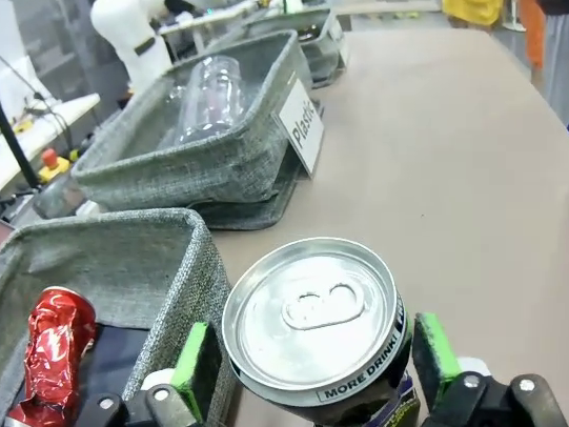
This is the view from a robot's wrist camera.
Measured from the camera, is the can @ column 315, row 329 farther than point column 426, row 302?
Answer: nope
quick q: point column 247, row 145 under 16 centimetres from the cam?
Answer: nope
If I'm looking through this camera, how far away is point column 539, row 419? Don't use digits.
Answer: seven centimetres
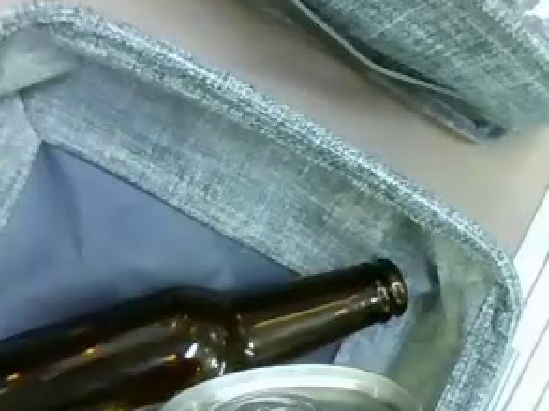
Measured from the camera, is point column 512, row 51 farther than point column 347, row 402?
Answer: yep
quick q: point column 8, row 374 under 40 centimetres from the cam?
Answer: yep
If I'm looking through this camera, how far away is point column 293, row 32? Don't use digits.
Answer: thirty centimetres
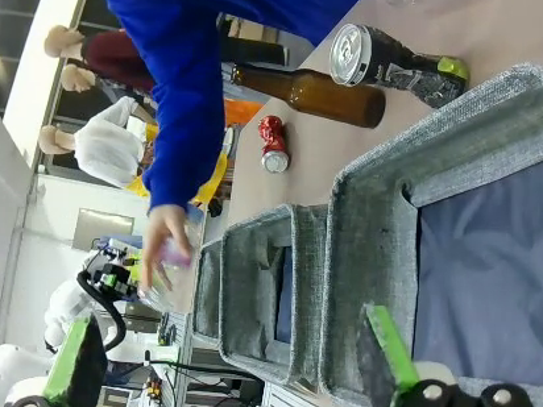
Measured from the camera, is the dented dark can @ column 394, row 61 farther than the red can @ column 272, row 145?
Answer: nope
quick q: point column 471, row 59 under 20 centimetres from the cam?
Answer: nope
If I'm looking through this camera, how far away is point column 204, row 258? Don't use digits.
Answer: one hundred fourteen centimetres
